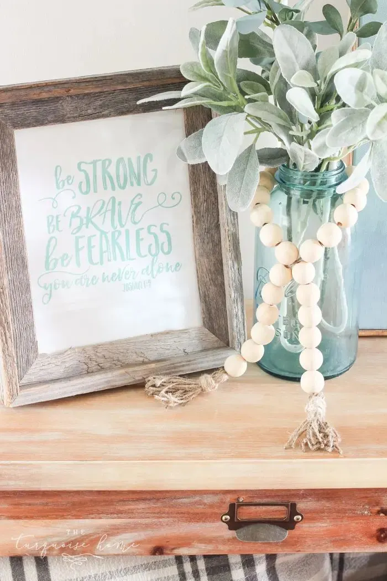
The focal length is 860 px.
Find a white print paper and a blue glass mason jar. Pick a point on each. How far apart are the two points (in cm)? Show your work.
White print paper: at (107, 229), depth ≈ 91.8 cm
Blue glass mason jar: at (330, 275), depth ≈ 92.0 cm
Difference in the image plane ≈ 24.4 cm
Depth difference = 92.0 − 91.8 = 0.2 cm
Distance = √(difference in the image plane² + depth difference²) = √(24.4² + 0.2²) = 24.4 cm
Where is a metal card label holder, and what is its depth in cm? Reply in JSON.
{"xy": [261, 524], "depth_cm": 91.0}
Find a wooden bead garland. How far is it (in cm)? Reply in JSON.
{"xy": [270, 314], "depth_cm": 88.5}
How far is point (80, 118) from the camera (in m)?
0.878
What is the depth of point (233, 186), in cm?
83.4
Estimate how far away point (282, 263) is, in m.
0.860
